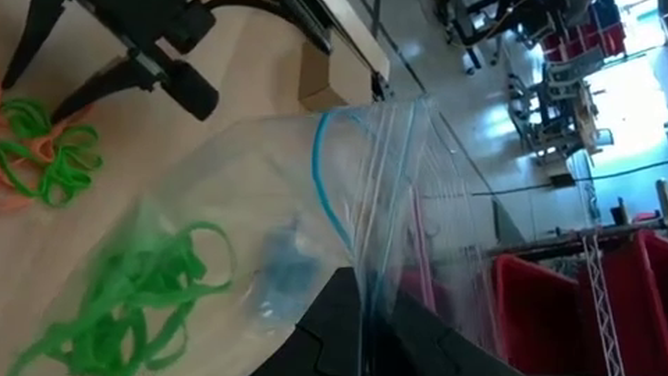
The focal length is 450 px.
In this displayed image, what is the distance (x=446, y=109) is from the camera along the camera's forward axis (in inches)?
154.05

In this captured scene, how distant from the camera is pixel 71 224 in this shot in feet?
1.041

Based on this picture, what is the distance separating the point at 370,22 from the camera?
3106 mm

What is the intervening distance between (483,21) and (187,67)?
511.9 centimetres

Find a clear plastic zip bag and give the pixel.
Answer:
(279, 236)

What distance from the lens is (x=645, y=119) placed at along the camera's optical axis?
4.928 meters

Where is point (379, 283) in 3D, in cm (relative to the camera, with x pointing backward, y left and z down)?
(-9.1, -0.9, 1.9)

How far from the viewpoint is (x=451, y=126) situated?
394.3 cm

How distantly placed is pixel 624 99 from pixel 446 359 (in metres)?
5.986

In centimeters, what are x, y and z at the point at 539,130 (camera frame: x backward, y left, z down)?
(-547.1, -241.9, -67.7)

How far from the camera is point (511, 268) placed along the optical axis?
1.365 m

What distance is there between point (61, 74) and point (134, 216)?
0.123m

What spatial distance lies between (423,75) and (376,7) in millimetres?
685

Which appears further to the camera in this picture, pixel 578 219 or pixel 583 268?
pixel 578 219

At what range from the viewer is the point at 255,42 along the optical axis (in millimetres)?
568

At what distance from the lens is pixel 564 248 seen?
147.2 centimetres

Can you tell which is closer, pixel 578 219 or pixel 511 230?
pixel 511 230

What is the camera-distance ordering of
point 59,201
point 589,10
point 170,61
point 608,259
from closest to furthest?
point 59,201 < point 170,61 < point 608,259 < point 589,10
